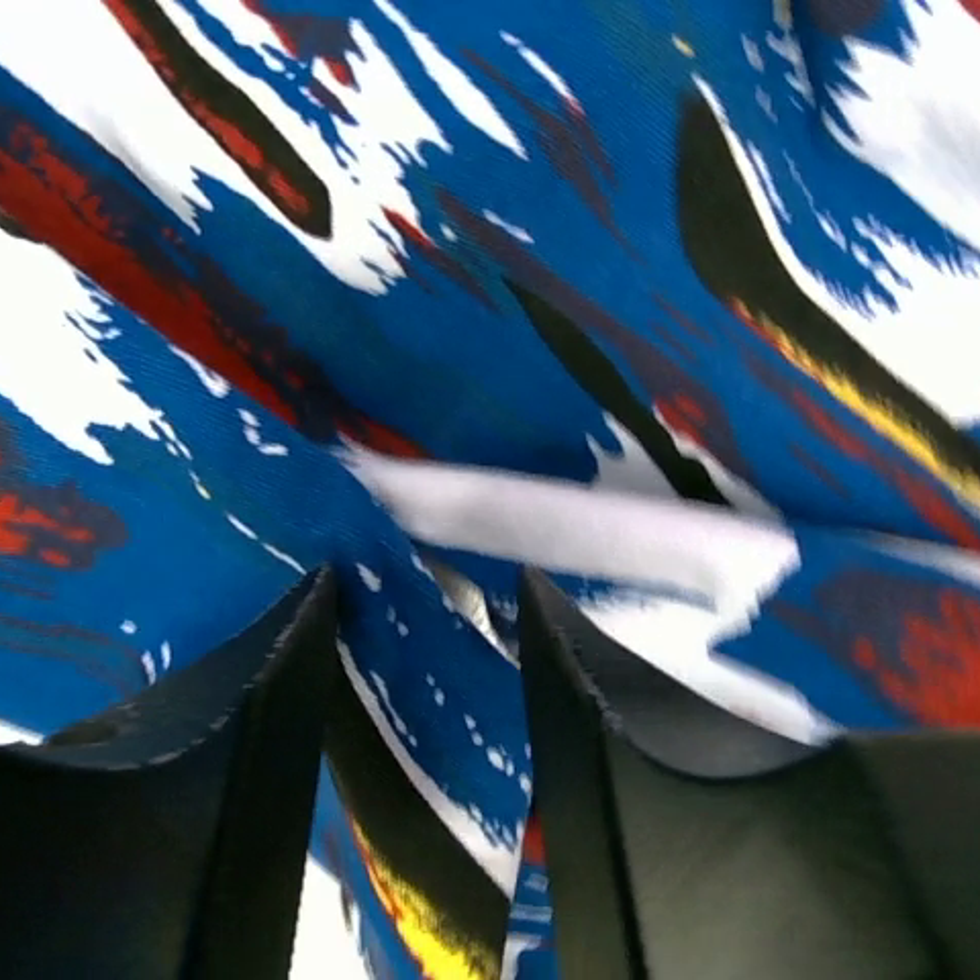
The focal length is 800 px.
I need the approach-axis distance from the fingertips to the fabric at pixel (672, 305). 4.4 cm or so.
Need the left-right offset of the fabric wrt the fingertips. I'd say 4.8 cm right.
